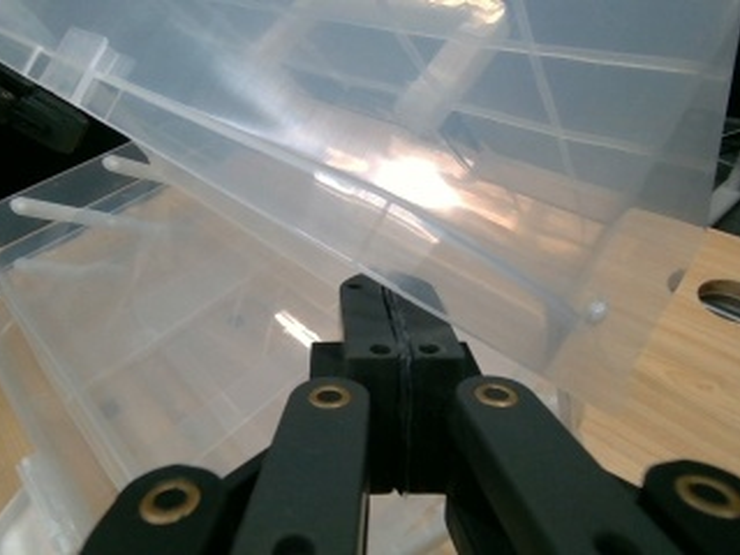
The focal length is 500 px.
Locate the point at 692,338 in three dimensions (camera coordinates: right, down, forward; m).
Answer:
(0.236, 0.045, 0.381)

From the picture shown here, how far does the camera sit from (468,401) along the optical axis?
6.9cm

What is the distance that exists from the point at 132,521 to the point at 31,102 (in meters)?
0.377

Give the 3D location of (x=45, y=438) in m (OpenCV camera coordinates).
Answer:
(-0.169, 0.084, 0.250)

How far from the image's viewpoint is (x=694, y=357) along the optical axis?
369mm

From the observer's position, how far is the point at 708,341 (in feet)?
1.243

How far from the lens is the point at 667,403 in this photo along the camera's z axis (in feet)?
1.124

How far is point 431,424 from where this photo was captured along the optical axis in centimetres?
7.9

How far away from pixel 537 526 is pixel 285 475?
0.026 meters

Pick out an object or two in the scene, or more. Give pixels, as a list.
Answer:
- lid (373, 114)

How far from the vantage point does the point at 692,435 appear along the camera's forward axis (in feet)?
1.066

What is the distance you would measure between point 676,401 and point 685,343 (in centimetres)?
5.6

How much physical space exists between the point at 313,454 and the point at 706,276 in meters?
0.467

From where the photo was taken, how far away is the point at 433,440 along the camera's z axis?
79 millimetres

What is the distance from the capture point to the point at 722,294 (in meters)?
0.427
